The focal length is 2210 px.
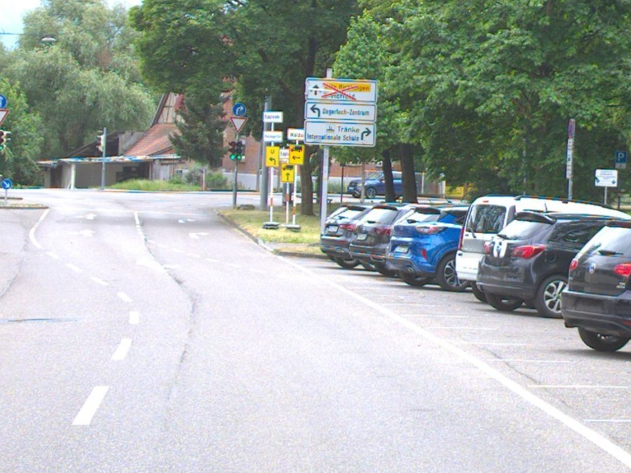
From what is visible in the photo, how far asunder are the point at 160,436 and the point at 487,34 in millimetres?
38484

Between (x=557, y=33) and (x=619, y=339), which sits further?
(x=557, y=33)

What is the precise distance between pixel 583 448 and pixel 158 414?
376 cm

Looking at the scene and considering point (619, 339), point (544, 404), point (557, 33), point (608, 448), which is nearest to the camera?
point (608, 448)

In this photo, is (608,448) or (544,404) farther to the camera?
(544,404)

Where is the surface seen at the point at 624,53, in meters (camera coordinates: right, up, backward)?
(7.13, 4.19, -50.61)

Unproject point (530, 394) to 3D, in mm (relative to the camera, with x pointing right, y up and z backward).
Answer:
(1723, -1262, -17674)

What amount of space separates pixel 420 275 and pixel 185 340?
49.2 feet

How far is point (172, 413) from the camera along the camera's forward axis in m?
16.3

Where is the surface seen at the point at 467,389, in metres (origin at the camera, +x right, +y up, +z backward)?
(1.25, -1.25, -18.08)

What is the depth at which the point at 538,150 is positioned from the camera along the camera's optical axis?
51.0 metres

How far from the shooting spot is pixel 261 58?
7850 centimetres

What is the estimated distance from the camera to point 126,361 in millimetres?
21027

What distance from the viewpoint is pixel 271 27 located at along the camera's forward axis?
78.3 meters

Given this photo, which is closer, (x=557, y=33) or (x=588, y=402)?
(x=588, y=402)

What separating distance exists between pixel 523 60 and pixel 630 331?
29.6 meters

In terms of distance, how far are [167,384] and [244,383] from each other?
661 millimetres

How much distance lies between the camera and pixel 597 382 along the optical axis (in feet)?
62.3

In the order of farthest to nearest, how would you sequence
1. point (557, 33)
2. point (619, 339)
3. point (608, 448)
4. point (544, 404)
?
point (557, 33), point (619, 339), point (544, 404), point (608, 448)

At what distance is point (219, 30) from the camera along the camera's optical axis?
7811 cm

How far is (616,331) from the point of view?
22.2 m

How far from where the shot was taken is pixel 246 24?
257ft

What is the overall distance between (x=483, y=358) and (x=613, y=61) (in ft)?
99.5
